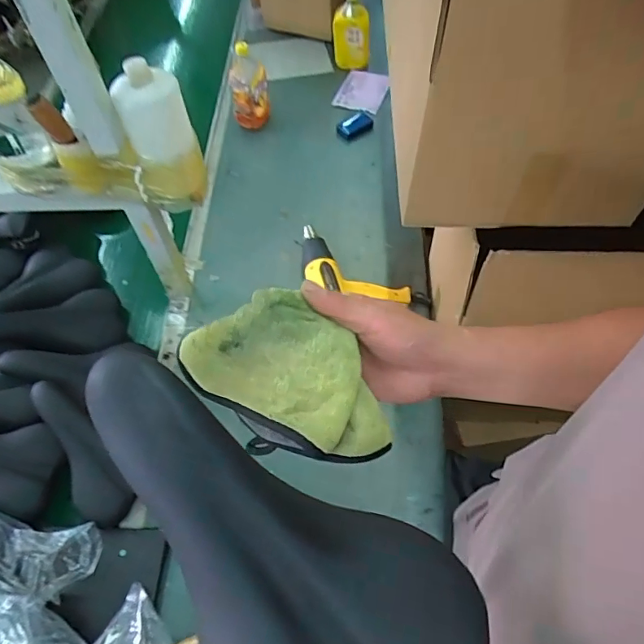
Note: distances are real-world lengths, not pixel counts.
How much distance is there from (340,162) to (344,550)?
1194mm

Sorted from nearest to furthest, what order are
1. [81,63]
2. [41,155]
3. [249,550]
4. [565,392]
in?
[249,550] < [565,392] < [81,63] < [41,155]

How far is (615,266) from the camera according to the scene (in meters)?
0.601

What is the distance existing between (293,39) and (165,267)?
1141mm

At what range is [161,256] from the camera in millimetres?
944

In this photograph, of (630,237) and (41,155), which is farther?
(41,155)

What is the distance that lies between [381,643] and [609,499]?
0.485ft

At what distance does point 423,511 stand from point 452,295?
1.256 feet

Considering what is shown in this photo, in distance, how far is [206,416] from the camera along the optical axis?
10.40 inches

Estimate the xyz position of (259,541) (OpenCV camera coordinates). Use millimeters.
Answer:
(-31, 110, 242)

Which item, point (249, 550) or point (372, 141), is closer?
point (249, 550)

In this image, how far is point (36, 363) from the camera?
0.863m

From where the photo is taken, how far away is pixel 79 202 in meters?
0.802

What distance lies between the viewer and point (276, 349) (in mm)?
372

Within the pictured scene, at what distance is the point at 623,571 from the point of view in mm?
237

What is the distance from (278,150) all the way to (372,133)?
0.263 meters

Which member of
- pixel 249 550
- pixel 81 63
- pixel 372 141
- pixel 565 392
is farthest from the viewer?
pixel 372 141

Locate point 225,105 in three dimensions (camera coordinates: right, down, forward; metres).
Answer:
(-0.259, -0.582, 1.298)

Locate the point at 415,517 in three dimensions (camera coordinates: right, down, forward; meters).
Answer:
(0.150, 0.312, 0.770)

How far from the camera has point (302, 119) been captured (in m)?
1.389

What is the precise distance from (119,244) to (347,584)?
106.8 centimetres

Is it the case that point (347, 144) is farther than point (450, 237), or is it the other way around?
point (347, 144)

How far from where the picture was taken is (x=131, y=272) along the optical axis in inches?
44.38
